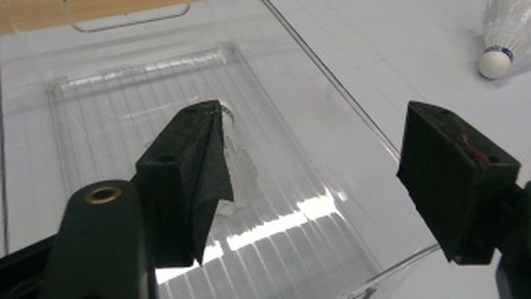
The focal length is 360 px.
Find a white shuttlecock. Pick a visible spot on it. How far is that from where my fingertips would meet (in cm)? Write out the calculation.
Where the fingertips would meet: at (312, 136), depth ≈ 10.8 cm
White shuttlecock: at (518, 14), depth ≈ 32.9 cm
Forward = object depth - fingertip depth = 32.9 - 10.8 = 22.1 cm
Right of the fingertips ≈ 19.9 cm
Down from the fingertips ≈ -12.2 cm
Distance = √(forward² + right² + down²) = √(22.1² + 19.9² + (-12.2)²) = 32.1 cm
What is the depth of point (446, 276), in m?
0.214
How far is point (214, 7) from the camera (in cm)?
31.9
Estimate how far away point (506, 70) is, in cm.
32.6
